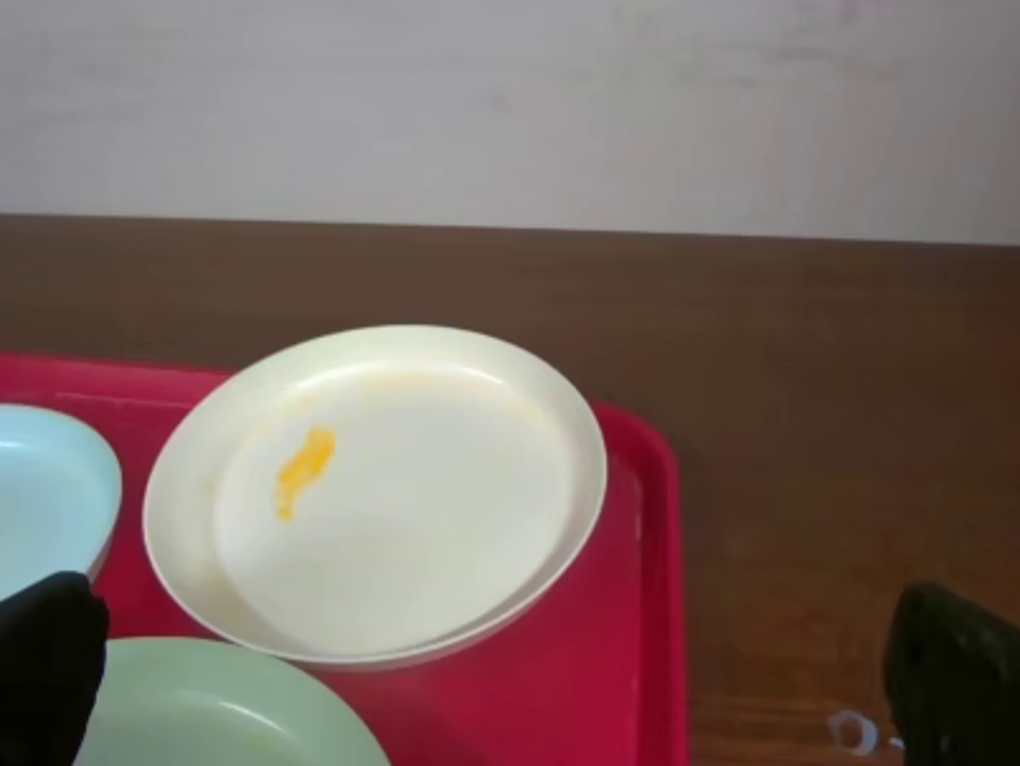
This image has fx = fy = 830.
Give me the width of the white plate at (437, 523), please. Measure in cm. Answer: I'd say 18.7 cm.
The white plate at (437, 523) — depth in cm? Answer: The camera is 34.5 cm from the white plate at (437, 523).
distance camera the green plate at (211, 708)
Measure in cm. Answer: I'd estimate 26.7 cm.
